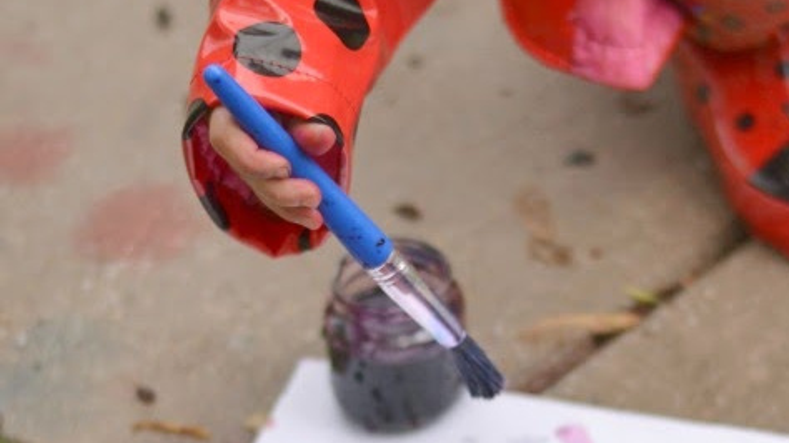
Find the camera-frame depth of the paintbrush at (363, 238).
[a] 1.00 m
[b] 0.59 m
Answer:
a
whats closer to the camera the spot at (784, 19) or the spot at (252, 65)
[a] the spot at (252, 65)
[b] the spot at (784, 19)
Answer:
a
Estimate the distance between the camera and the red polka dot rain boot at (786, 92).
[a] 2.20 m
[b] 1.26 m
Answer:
b
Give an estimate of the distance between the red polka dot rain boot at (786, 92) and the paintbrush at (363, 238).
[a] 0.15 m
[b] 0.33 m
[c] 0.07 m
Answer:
b
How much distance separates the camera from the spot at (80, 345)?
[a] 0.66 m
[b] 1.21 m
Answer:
b
